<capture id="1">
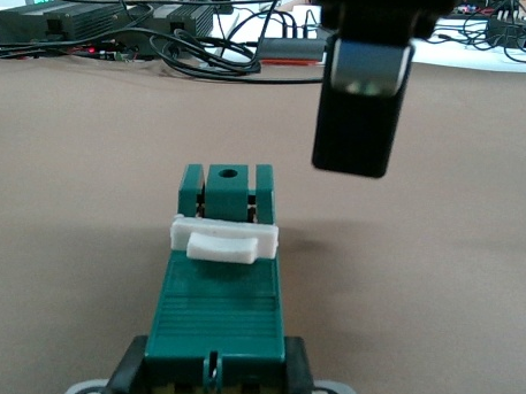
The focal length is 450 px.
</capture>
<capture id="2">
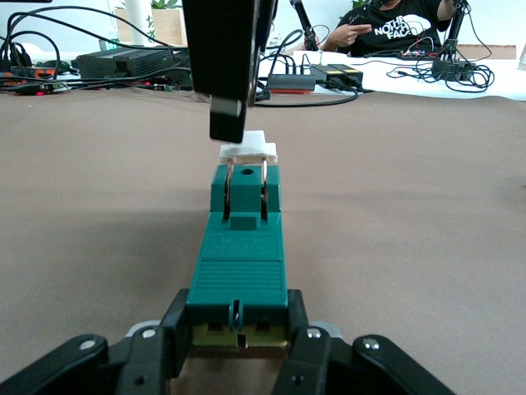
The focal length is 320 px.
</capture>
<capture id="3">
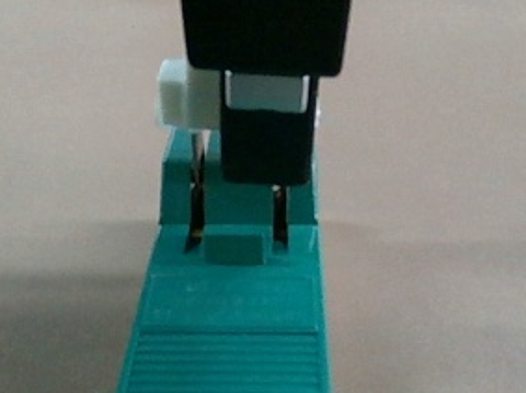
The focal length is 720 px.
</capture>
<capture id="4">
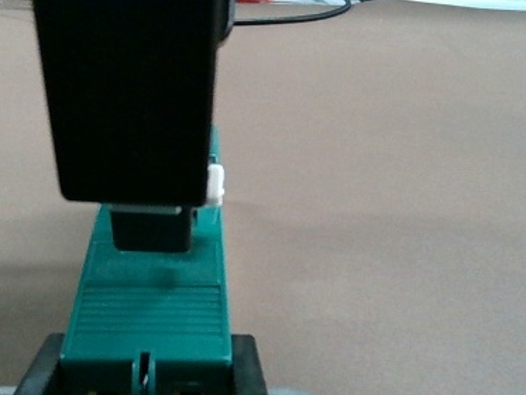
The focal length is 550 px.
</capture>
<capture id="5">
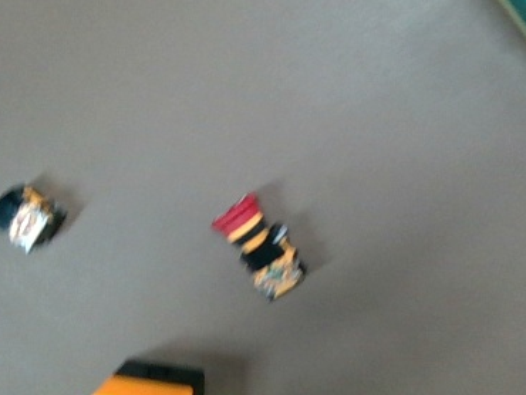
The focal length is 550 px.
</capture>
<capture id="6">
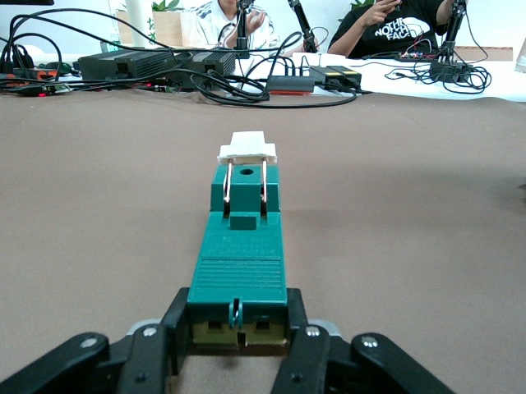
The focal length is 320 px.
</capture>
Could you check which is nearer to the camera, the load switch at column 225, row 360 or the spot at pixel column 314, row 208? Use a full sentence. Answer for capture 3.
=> Comparing the load switch at column 225, row 360 and the spot at pixel column 314, row 208, the smaller distance from the camera belongs to the load switch at column 225, row 360.
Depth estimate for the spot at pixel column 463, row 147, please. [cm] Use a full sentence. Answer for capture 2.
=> Seen from the camera, the spot at pixel column 463, row 147 lies at a depth of 36.9 centimeters.
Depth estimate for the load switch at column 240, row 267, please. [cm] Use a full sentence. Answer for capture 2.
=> The range from the camera to the load switch at column 240, row 267 is 15.1 centimeters.
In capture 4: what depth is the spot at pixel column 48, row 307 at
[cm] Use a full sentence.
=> The camera is separated from the spot at pixel column 48, row 307 by 18.4 centimeters.
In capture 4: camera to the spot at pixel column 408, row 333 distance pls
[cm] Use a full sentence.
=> In camera coordinates, the spot at pixel column 408, row 333 has a depth of 18.9 centimeters.
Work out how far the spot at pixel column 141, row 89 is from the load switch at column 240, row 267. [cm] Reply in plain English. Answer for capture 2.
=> Straight-line distance, the spot at pixel column 141, row 89 to the load switch at column 240, row 267: 56.9 centimeters.
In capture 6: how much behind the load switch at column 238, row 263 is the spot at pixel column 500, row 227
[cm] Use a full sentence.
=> From the camera, the spot at pixel column 500, row 227 is more distant than the load switch at column 238, row 263 by 8.0 centimeters.
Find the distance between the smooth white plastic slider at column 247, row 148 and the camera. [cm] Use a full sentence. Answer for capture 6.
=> The smooth white plastic slider at column 247, row 148 has a depth from the camera of 21.4 centimeters.
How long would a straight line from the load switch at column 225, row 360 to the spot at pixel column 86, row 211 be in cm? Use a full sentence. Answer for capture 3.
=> Going straight from the load switch at column 225, row 360 to the spot at pixel column 86, row 211 covers 12.5 centimeters.
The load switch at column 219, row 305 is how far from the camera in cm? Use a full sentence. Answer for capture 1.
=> From where the picture was taken, the load switch at column 219, row 305 is about 14.9 centimeters away.
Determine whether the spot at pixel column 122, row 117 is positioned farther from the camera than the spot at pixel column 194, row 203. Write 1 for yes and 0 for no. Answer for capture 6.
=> 1
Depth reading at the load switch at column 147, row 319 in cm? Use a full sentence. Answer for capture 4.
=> The camera sees the load switch at column 147, row 319 at a depth of 14.2 centimeters.
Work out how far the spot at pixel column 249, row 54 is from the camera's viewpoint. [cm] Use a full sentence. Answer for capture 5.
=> The spot at pixel column 249, row 54 sits 40.4 centimeters from the camera.
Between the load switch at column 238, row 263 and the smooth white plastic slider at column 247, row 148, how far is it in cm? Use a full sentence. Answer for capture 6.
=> Going straight from the smooth white plastic slider at column 247, row 148 to the load switch at column 238, row 263 covers 9.0 centimeters.
